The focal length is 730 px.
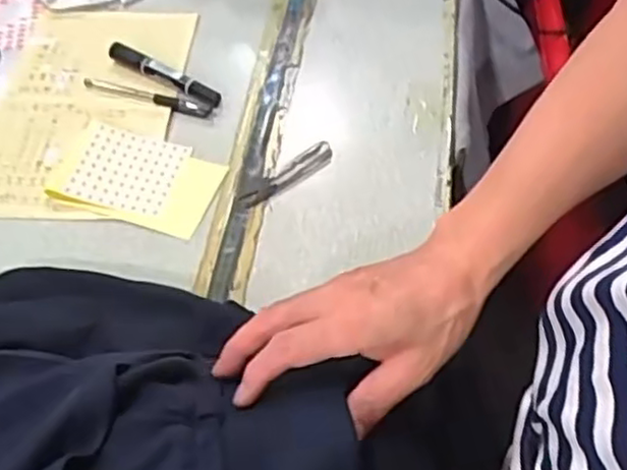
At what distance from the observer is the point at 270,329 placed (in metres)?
0.439

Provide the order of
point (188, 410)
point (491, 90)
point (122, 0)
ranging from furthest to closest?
point (491, 90), point (122, 0), point (188, 410)

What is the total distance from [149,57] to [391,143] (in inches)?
11.04

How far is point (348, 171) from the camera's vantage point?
68.7 centimetres

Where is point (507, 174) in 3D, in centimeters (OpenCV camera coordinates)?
(11.6, -3.6, 43.4)

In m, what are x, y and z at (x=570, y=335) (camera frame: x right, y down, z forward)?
(0.124, 0.048, 0.350)

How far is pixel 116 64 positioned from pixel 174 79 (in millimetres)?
76

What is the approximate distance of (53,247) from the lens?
2.161 ft

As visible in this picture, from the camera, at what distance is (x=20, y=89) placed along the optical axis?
77.4 cm

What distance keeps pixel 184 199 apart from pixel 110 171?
0.081 meters

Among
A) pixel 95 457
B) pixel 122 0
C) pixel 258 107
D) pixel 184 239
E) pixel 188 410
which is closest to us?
pixel 95 457

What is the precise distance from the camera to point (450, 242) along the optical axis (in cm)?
42.8

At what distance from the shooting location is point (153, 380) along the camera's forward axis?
417 mm

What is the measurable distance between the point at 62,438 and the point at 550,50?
817mm

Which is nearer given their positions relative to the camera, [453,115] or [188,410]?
[188,410]

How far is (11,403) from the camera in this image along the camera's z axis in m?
0.392

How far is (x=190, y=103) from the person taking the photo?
0.742m

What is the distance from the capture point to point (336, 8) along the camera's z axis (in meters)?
0.844

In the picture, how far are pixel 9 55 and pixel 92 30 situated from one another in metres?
0.095

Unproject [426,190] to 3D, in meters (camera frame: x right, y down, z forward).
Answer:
(0.104, -0.041, 0.668)

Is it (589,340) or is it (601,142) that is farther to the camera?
(601,142)

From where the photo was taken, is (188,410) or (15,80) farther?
(15,80)

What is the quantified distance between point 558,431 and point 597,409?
0.047m
